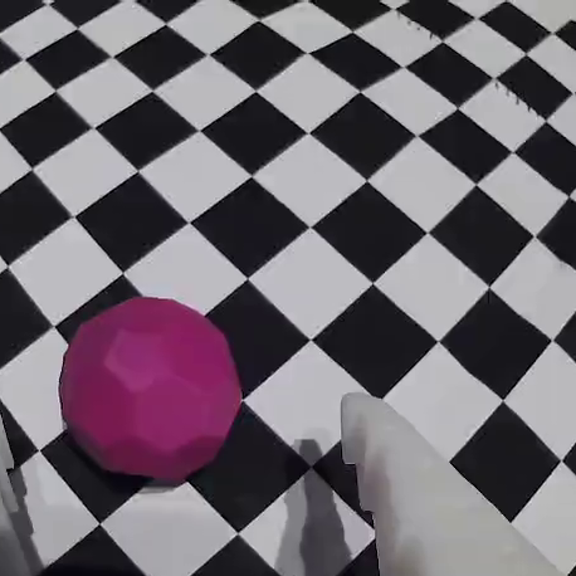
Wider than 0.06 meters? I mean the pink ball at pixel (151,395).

no

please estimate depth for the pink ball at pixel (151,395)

approx. 110 millimeters

